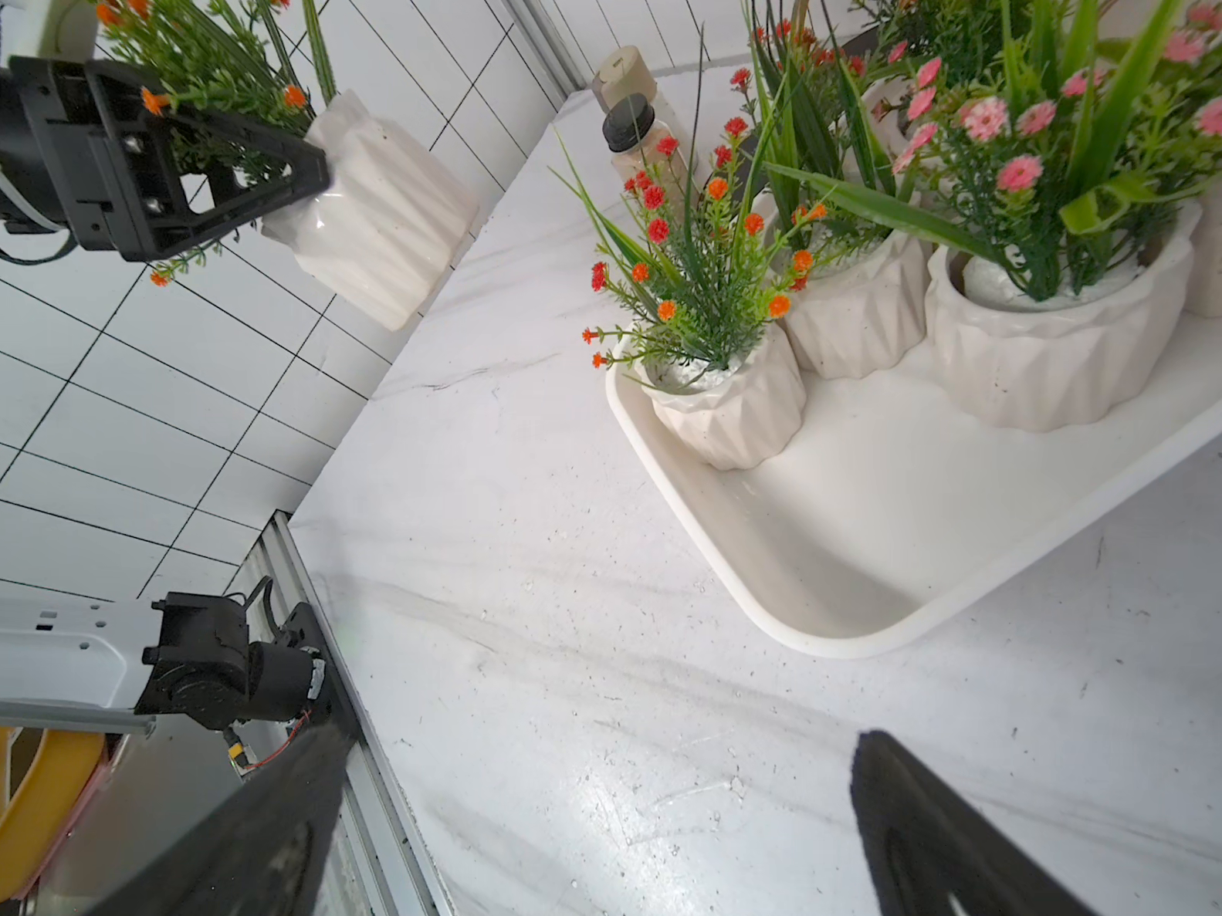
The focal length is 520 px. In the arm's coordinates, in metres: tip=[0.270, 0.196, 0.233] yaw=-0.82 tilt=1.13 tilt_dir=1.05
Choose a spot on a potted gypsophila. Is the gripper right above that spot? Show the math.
Potted gypsophila: at (700, 345)
Going straight down, the gripper lands at: (833, 802)
Error right in the picture ≈ -0.005 m
Error up in the picture ≈ 0.197 m
Picture right, in the arm's axes = (cos(yaw), sin(yaw)) = (cos(-0.82), sin(-0.82)) = (0.682, -0.731)
Picture up, in the arm's axes = (-sin(yaw), cos(yaw)) = (0.731, 0.682)
Move = error right × picture right + error up × picture up = -0.005 × (0.682, -0.731) + 0.197 × (0.731, 0.682) = (0.141, 0.138) m
Goal = tip + move = (0.270, 0.196) + (0.141, 0.138) = (0.411, 0.334) m
Distance to move = √(0.141² + 0.138²) = 0.197 m
Lined up (within 0.02 m)? 0.197 ≥ 0.02, so no
